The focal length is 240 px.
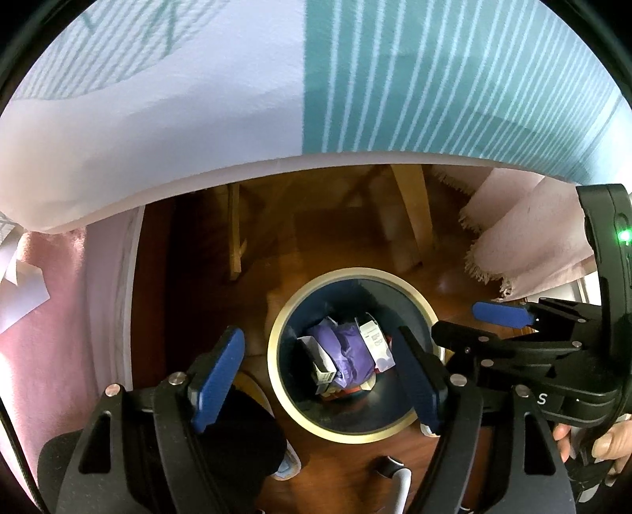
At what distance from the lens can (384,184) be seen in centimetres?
72.1

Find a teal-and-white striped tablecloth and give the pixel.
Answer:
(435, 79)

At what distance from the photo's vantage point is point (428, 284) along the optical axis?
59.2 cm

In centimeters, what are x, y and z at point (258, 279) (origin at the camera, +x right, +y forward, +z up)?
(-14.1, 59.0, -3.1)

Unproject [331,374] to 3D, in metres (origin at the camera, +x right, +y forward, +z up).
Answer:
(0.028, 0.388, -0.183)

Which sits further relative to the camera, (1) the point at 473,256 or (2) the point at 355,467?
(1) the point at 473,256

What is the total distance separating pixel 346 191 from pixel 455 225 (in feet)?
1.174

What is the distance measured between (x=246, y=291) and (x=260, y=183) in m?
0.345

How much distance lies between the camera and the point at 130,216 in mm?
303

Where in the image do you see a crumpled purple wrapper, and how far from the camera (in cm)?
(352,352), 40.8 cm

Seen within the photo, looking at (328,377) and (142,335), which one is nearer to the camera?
(142,335)

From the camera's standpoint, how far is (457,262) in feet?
2.016

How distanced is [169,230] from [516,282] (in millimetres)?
846

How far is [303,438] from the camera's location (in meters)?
0.443

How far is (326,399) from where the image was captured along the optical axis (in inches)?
17.73

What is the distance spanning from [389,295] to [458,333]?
23.5cm

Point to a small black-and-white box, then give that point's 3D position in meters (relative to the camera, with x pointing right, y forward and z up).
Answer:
(322, 358), at (0.013, 0.405, -0.159)

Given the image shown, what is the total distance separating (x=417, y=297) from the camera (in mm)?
317

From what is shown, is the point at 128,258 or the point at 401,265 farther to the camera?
the point at 401,265

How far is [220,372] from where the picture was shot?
86 millimetres
